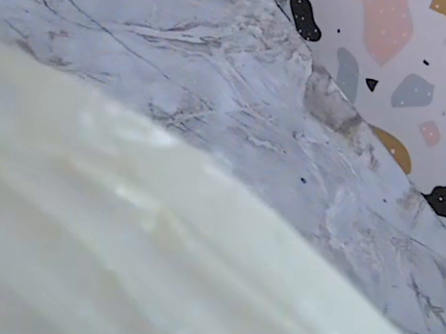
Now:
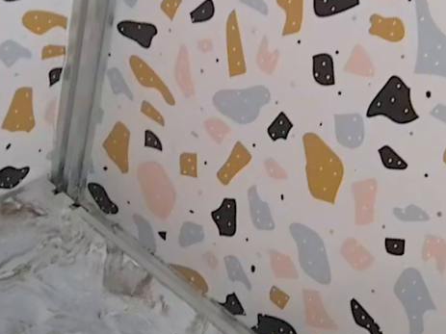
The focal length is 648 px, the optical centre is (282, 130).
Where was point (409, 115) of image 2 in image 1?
out of view
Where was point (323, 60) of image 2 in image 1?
out of view
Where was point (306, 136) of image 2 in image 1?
out of view
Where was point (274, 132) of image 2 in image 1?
out of view
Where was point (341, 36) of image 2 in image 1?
out of view
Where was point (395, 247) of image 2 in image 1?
out of view
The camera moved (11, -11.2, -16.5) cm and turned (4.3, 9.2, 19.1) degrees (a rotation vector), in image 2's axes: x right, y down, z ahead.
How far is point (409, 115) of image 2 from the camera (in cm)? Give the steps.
Match in image 1: out of view, so can't triangulate
Depth ≈ 53.6 cm
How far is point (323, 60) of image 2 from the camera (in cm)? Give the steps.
Match in image 1: out of view, so can't triangulate
Depth ≈ 56.3 cm
